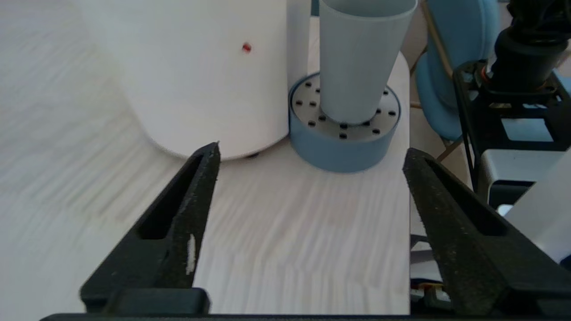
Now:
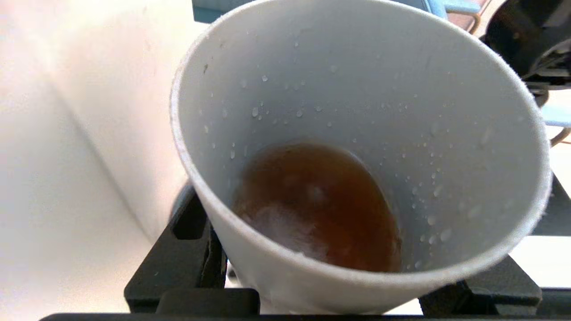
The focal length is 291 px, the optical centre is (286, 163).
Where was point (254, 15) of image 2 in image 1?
out of view
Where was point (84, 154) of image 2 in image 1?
[282, 23]
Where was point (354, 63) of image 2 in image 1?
out of view
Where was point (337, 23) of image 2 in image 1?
out of view
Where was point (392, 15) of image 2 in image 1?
out of view
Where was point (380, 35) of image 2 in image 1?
out of view
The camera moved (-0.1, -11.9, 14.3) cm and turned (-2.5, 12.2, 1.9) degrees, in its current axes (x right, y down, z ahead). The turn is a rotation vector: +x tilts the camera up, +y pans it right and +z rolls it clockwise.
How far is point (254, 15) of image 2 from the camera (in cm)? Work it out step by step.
Same point in image 1: out of view, so can't triangulate
Depth by eye ≈ 7.9 cm
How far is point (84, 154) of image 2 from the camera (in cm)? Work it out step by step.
Same point in image 1: (282, 23)
Lens distortion: small
Without the rotation = (282, 23) rotated by (2.5, -12.2, -1.9) degrees = (213, 4)
Parallax in y = 4 − 154 = -150 px
Pixels from centre = 4 − 163 = -159 px
Depth = (focal length × move down − pixels from centre × move ahead) / parallax = (291 × (-11.9) − (-159) × 14.3) / (-150) = (-3462.9 − (-2273.7)) / (-150) = -1189.2 / (-150) = 7.9 cm
